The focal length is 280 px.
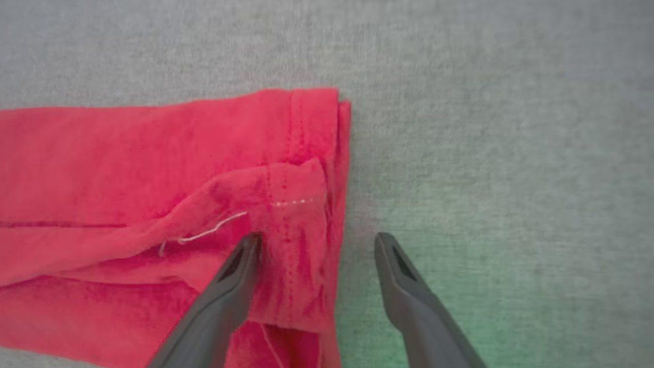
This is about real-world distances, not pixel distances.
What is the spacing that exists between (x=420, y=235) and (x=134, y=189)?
119 mm

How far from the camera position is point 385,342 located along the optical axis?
0.102 metres

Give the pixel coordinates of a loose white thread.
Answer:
(213, 230)

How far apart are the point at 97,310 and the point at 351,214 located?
11.5 cm

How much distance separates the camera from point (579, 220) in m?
0.102

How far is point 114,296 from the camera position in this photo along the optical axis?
11.2 cm

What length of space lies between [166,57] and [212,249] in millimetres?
100

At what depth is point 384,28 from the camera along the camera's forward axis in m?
0.128

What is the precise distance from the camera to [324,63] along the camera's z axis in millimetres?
126

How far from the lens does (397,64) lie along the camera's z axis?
12.3 cm

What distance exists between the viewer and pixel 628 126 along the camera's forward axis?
0.108 metres

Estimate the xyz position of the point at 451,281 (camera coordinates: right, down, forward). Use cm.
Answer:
(4.4, 3.5, 10.3)

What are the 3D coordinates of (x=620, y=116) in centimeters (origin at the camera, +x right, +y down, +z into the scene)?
(11.0, -2.5, 10.9)

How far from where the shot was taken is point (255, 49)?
13.2cm

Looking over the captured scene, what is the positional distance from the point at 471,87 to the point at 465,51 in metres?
0.017
